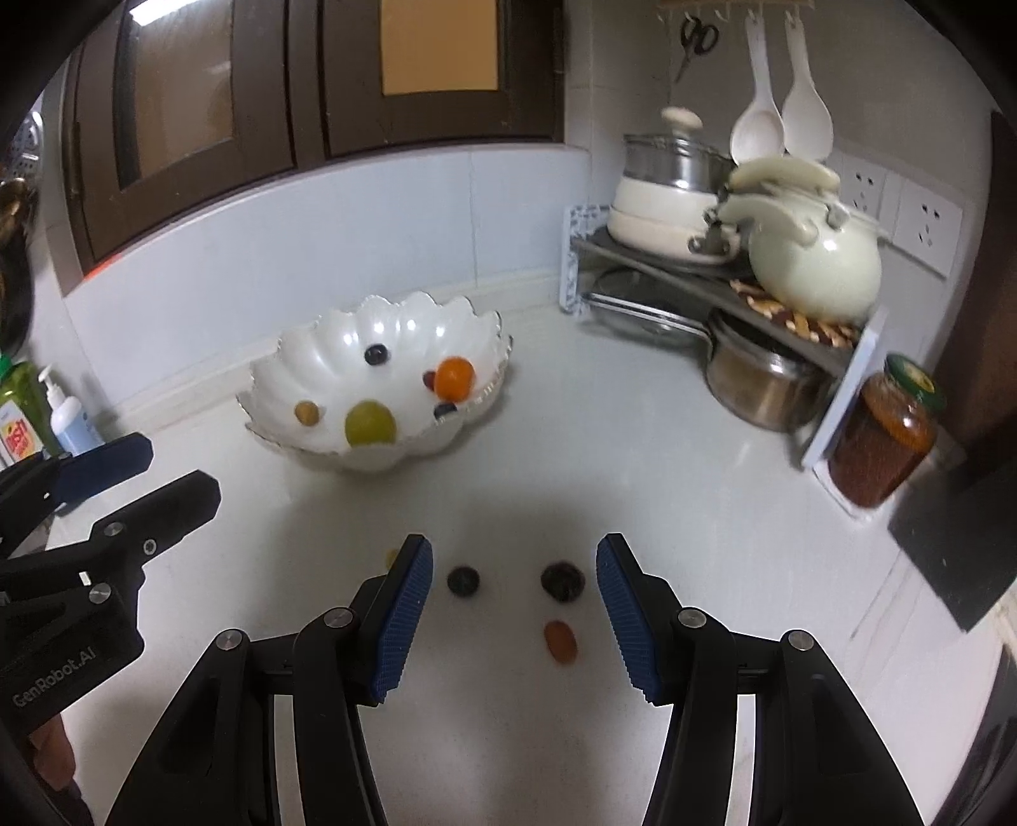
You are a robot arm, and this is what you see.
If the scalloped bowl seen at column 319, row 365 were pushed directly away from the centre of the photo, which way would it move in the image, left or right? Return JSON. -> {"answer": "left"}
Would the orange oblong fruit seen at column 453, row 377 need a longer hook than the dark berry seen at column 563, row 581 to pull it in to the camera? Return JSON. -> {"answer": "yes"}
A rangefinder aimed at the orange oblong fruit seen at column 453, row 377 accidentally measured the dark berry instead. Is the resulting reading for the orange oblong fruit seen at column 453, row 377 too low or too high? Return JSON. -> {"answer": "too low"}
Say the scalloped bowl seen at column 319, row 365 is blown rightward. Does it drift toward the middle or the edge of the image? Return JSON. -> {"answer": "the middle"}
